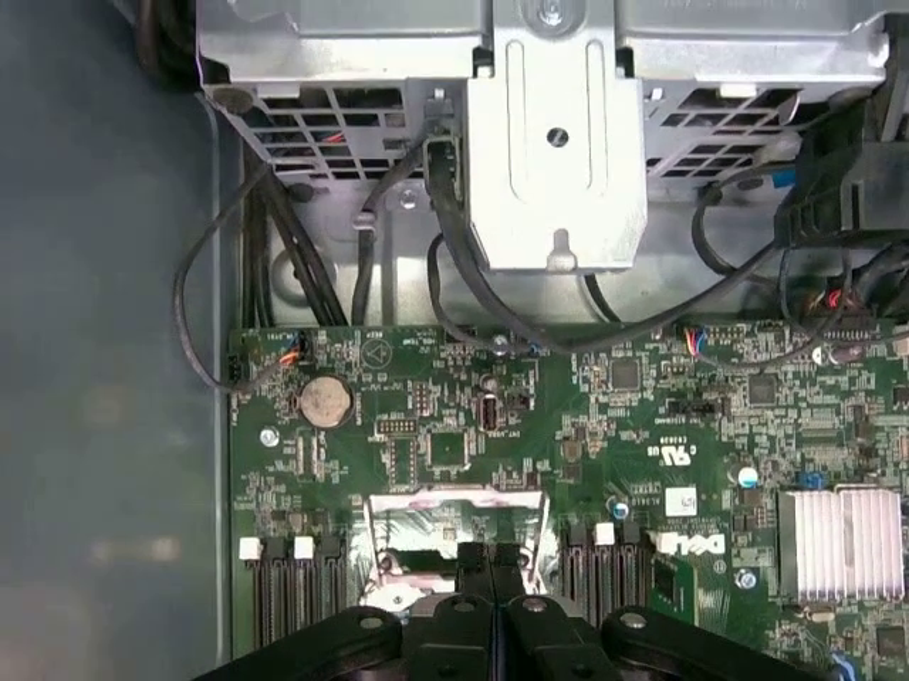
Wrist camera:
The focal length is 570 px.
**How wide is the coin battery at (324, 402) from the gripper's point of view? Reply in plain English.**
2.0 centimetres, roughly.

**What depth does the camera see the finned heat sink at (844, 541) at? Reply in plain English.**
Roughly 22.4 centimetres from the viewpoint.

**Who's farther from the camera here, the green circuit board at (425, 426) or the metal drive cage at (556, 142)? Reply in plain English.**
The green circuit board is deeper.

